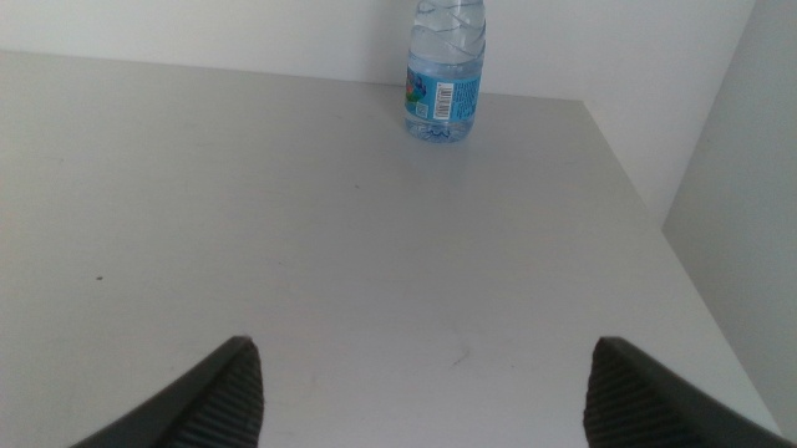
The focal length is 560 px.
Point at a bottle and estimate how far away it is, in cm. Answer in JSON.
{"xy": [446, 47], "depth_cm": 47.4}
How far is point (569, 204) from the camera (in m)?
0.462
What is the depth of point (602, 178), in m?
0.503
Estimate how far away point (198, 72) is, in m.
0.611
